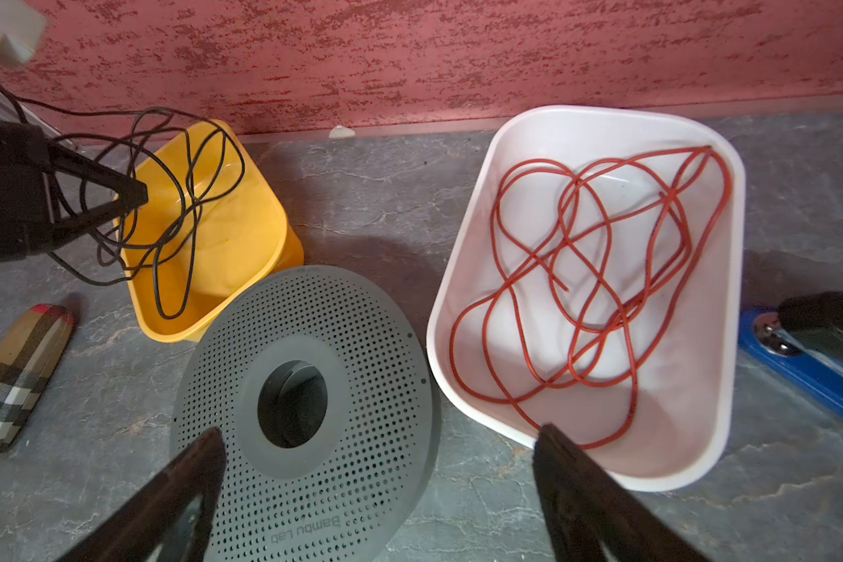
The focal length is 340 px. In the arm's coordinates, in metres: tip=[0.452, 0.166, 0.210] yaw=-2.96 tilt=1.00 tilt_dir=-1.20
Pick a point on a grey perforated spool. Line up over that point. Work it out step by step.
Grey perforated spool: pixel (315, 503)
Where the gripper would land: (433, 452)
Offset right in the picture ≈ -0.075 m
Offset up in the picture ≈ -0.026 m
Picture right, in the arm's axes = (cos(yaw), sin(yaw)) = (cos(-2.96), sin(-2.96)) = (-0.984, -0.181)
Picture up, in the arm's axes = (-sin(yaw), cos(yaw)) = (0.181, -0.984)
Move = offset right × picture right + offset up × picture up = -0.075 × (-0.984, -0.181) + (-0.026) × (0.181, -0.984) = (0.069, 0.039) m
Target = tip + move = (0.452, 0.166) + (0.069, 0.039) = (0.521, 0.205) m
Length of the move = √(0.069² + 0.039²) = 0.079 m
Lined up to begin with (within 0.02 m)? 0.079 ≥ 0.02, so no
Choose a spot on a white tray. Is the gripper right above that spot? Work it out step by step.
White tray: pixel (669, 449)
Where the gripper would land: (433, 452)
Offset right in the picture ≈ 0.135 m
Offset up in the picture ≈ 0.000 m
Picture right, in the arm's axes = (cos(yaw), sin(yaw)) = (cos(-2.96), sin(-2.96)) = (-0.984, -0.181)
Picture up, in the arm's axes = (-sin(yaw), cos(yaw)) = (0.181, -0.984)
Move = offset right × picture right + offset up × picture up = 0.135 × (-0.984, -0.181) + 0.000 × (0.181, -0.984) = (-0.133, -0.024) m
Target = tip + move = (0.452, 0.166) + (-0.133, -0.024) = (0.319, 0.142) m
Length of the move = √((-0.133)² + (-0.024)²) = 0.135 m
Lined up (within 0.02 m)? 0.135 ≥ 0.02, so no
